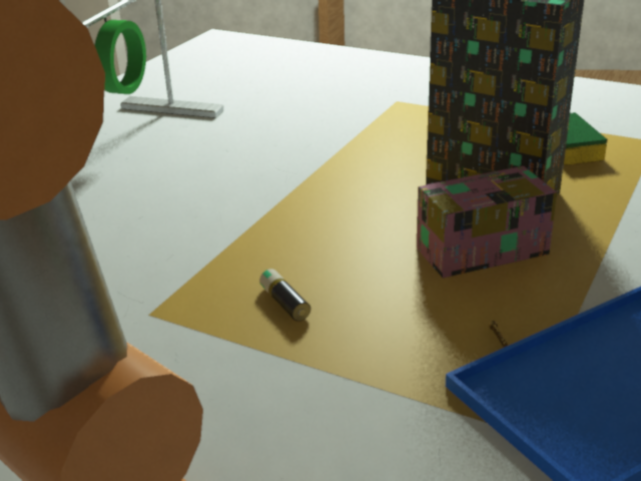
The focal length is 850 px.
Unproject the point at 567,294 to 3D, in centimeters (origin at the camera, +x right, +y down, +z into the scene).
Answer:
(24.3, 5.3, 83.9)

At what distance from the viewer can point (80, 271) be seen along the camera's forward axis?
0.427 meters

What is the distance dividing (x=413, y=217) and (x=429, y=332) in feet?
0.711

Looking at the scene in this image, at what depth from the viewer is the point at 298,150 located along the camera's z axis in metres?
1.148

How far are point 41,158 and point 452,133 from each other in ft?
2.260

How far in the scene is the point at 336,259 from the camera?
2.981 ft

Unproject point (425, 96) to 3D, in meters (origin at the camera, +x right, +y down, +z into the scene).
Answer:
(0.160, -0.220, 1.300)

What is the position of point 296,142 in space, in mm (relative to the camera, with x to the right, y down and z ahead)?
(-32, -135, 1171)

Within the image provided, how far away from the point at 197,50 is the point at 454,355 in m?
0.952

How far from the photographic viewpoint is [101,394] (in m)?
0.447

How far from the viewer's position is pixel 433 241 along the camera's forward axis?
2.864ft

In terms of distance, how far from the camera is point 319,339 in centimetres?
78.9

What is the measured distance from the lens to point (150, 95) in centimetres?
134.6

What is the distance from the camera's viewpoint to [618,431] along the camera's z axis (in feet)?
2.202

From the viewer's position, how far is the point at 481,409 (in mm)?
689
